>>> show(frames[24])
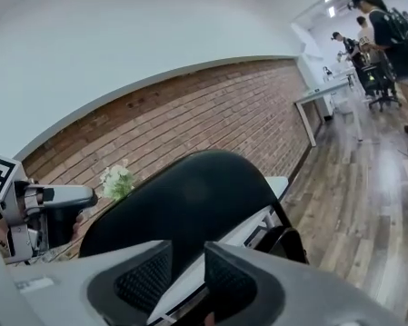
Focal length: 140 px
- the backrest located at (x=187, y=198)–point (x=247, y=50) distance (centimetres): 159.3
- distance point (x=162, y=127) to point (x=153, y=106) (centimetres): 15.2
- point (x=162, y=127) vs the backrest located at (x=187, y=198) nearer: backrest located at (x=187, y=198)
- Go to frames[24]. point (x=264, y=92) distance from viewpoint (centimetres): 141.4
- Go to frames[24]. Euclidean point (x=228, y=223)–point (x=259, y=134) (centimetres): 116.6
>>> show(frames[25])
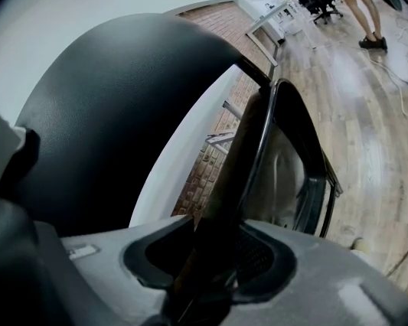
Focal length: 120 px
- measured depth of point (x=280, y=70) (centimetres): 122.5
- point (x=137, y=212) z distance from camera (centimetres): 15.2
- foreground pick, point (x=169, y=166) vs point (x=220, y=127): point (x=169, y=166)
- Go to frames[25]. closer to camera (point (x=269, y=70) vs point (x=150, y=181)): point (x=150, y=181)
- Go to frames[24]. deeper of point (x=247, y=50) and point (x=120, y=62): point (x=247, y=50)
